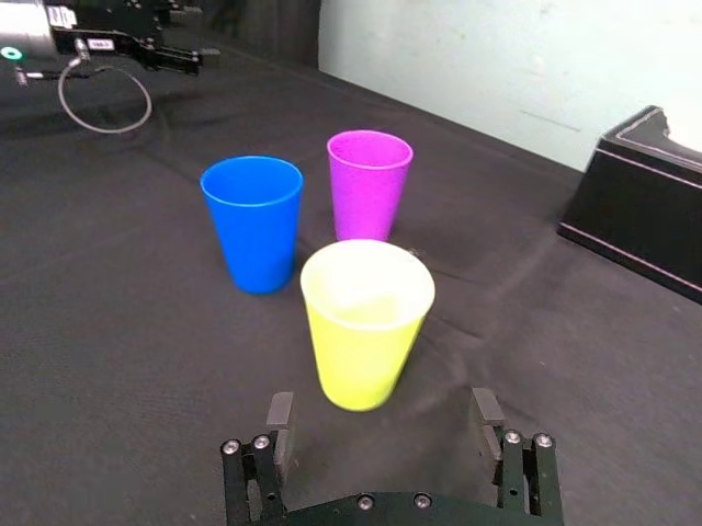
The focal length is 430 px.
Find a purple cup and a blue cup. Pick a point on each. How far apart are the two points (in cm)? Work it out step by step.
Purple cup: at (370, 182), depth: about 30.5 cm
Blue cup: at (255, 223), depth: about 26.0 cm
Offset across the image: about 7.8 cm
Depth offset = 30.5 - 26.0 = 4.5 cm
Straight-line distance = sqrt(offset across the image^2 + depth offset^2) = sqrt(7.8^2 + 4.5^2) = 9.0 cm
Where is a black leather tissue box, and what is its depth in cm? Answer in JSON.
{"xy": [647, 199], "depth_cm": 33.2}
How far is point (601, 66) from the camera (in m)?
0.661
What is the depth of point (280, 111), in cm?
57.5
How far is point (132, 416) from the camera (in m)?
0.232
